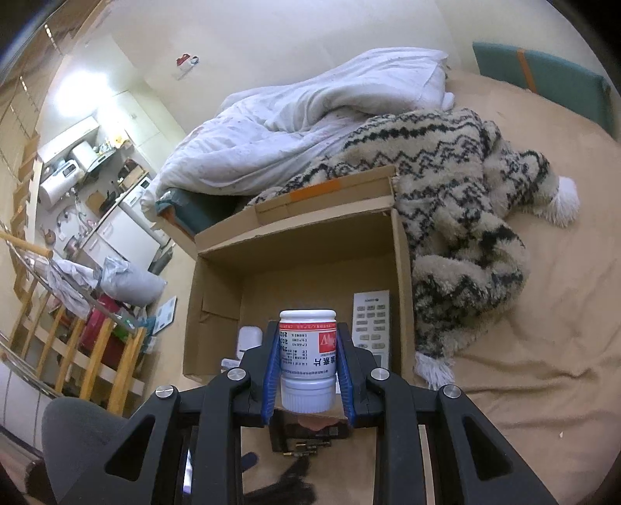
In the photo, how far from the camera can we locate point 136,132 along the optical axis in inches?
87.02

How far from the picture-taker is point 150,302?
5.767 feet

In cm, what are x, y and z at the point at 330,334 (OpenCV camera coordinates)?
(1.0, 2.9, 10.4)

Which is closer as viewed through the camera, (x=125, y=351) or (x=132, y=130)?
(x=125, y=351)

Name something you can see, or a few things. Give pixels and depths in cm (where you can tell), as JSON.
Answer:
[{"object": "white medicine bottle", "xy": [307, 357], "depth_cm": 9.9}, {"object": "beige sheet", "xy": [543, 349]}, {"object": "white duvet", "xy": [303, 116], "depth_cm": 62.3}, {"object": "patterned fleece blanket", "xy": [458, 217], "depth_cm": 23.7}, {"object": "wooden railing", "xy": [78, 338]}, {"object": "cardboard box", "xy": [217, 307], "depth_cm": 35.2}]

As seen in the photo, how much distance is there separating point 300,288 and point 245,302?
0.111 meters

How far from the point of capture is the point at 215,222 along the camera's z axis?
68.2 cm

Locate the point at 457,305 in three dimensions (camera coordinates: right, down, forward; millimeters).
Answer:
(167, 40, 229)

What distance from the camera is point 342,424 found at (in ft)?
0.758

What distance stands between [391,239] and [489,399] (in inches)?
8.45

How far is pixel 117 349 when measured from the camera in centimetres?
133.4

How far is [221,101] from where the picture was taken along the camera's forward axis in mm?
1300

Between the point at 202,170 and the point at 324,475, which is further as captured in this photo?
the point at 202,170

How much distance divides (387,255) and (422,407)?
24.8 centimetres

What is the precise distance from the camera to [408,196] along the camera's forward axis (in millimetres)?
330

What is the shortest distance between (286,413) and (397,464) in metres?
0.276

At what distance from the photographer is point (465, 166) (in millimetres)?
270

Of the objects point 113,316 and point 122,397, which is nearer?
point 122,397
